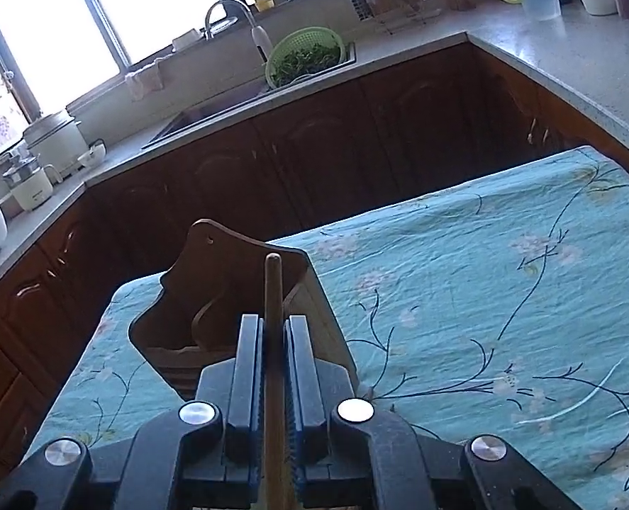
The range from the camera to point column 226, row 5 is 1582 mm.
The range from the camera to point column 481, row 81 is 1184 mm.
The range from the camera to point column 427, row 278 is 458 mm.
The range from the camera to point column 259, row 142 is 1349 mm.
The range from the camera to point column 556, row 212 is 448 mm.
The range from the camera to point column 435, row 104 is 1248 mm.
